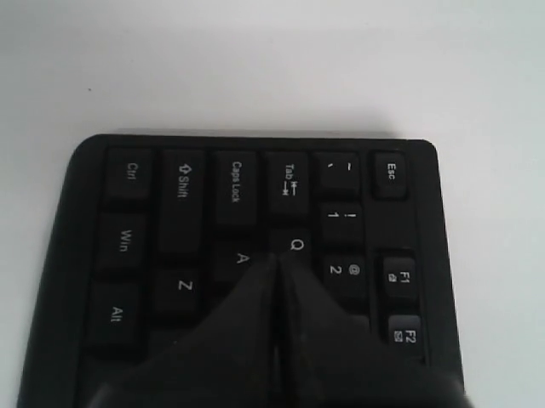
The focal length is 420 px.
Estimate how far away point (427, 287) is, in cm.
14.8
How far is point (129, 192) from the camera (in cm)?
15.0
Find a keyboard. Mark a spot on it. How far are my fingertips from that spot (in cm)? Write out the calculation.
Where the fingertips would meet: pixel (277, 304), depth ≈ 12.0 cm
Keyboard: pixel (165, 218), depth ≈ 14.8 cm
Ahead = object depth - fingertip depth = 14.8 - 12.0 = 2.8 cm
Right of the fingertips ≈ -3.9 cm
Down from the fingertips ≈ -2.2 cm
Distance = √(ahead² + right² + down²) = √(2.8² + (-3.9)² + (-2.2)²) = 5.3 cm
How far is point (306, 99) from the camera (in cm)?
18.5
